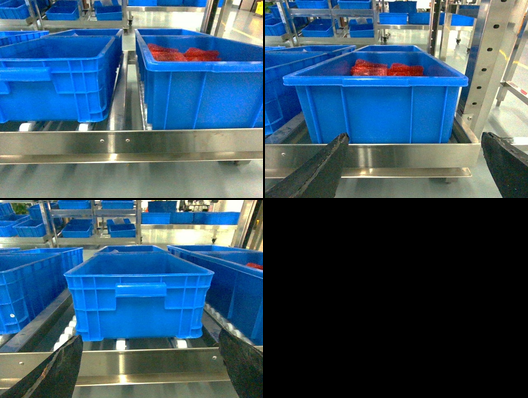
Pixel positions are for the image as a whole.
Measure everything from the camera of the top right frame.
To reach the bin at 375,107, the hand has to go left.
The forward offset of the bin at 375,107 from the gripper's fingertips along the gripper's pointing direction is 0.203 m.
